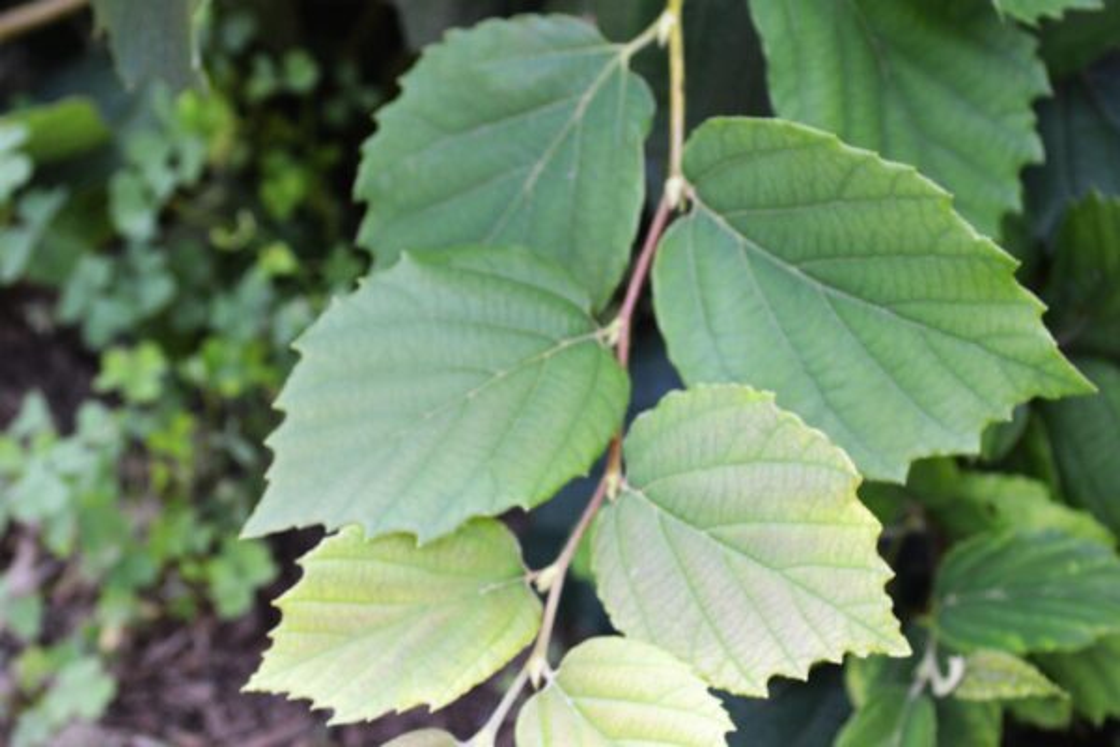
The true length of the small green leaflet seen at <848, 297>, not its pixel size, is 3.1 in.
The distance from the camera to the small green leaflet seen at <848, 297> is 14.0 in.
